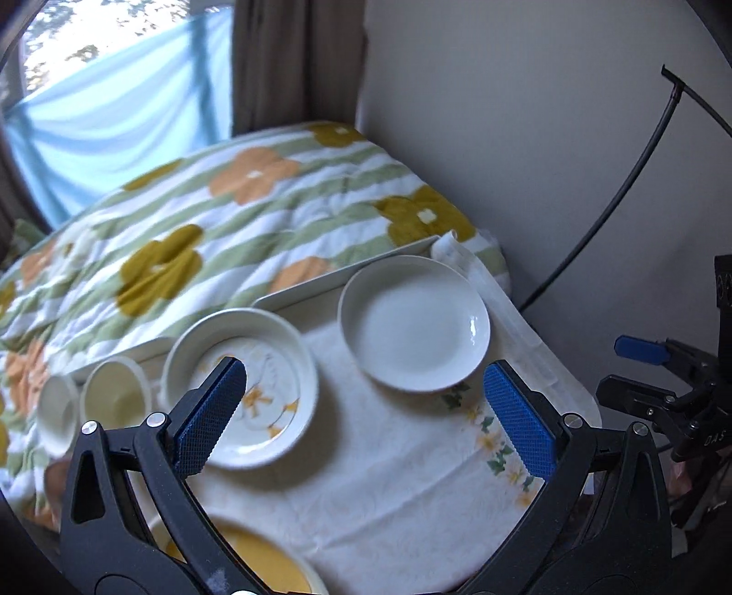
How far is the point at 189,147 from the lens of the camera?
3.337 feet

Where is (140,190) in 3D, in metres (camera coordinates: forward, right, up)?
(0.699, -0.772, 0.310)

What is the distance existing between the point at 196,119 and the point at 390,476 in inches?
55.83

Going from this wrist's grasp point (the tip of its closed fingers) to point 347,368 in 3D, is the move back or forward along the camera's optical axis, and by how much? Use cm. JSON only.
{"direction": "forward", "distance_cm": 17.1}

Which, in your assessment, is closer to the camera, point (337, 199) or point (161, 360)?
point (161, 360)

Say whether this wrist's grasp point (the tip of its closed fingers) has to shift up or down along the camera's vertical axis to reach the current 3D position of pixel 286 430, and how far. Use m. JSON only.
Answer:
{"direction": "down", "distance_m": 0.115}

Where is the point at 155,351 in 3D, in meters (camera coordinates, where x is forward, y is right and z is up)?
(0.259, -0.250, -0.083)

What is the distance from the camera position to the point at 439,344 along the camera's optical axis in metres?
0.33

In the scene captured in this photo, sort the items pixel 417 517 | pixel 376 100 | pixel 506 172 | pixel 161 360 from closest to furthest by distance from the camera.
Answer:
pixel 417 517, pixel 161 360, pixel 506 172, pixel 376 100

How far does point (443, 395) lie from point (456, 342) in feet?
0.24

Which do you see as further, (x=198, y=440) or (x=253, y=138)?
(x=253, y=138)

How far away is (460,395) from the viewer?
0.955 feet

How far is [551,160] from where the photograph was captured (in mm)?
560

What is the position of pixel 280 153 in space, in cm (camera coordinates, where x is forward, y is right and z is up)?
(85.6, -29.0, 43.1)

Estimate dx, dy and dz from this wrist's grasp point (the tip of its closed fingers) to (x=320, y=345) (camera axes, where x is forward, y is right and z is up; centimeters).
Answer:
(18.4, -5.2, -3.8)

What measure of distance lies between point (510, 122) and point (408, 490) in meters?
0.82

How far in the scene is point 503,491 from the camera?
21.7cm

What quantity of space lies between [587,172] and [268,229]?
798 mm

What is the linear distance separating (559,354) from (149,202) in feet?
4.57

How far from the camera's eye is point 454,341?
333mm

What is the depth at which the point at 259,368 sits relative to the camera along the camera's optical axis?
0.29m

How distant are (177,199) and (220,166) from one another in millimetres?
183

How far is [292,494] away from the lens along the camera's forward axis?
0.21 meters

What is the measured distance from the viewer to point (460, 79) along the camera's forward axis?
663 mm

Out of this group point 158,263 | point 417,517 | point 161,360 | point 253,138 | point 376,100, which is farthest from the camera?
point 376,100

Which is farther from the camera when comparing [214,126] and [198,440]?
[214,126]

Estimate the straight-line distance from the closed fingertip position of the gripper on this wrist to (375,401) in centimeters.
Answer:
17.7
